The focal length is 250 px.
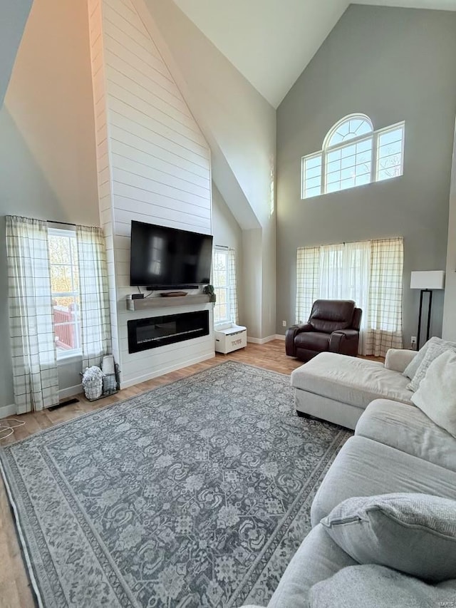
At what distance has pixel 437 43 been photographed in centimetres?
380

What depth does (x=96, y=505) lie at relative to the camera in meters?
1.63

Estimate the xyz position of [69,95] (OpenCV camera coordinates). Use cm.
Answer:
(-190, -249, 304)

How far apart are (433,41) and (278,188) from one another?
10.1ft

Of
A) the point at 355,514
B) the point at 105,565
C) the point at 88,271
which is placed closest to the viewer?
the point at 355,514

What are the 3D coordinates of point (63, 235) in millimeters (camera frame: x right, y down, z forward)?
(-2006, -832, 3092)

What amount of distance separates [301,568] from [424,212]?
490cm

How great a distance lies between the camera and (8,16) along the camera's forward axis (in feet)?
3.72

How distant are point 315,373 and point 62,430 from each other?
2.52 meters

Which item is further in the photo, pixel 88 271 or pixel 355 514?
pixel 88 271

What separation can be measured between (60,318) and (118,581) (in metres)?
2.74

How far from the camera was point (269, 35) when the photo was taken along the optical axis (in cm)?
434

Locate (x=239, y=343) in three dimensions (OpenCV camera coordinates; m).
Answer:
(0.23, 0.79, 5.01)

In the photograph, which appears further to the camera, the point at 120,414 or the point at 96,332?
the point at 96,332

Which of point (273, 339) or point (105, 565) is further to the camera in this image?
point (273, 339)

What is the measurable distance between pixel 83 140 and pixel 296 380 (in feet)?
12.5

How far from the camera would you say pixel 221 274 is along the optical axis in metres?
5.36

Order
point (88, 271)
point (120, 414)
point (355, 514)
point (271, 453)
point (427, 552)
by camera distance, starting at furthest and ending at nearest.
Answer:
1. point (88, 271)
2. point (120, 414)
3. point (271, 453)
4. point (355, 514)
5. point (427, 552)

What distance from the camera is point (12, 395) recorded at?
276 cm

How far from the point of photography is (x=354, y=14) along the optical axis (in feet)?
14.8

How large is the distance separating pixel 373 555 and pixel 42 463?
237 centimetres

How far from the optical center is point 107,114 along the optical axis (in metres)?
3.11

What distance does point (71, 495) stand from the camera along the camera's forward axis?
5.61 feet
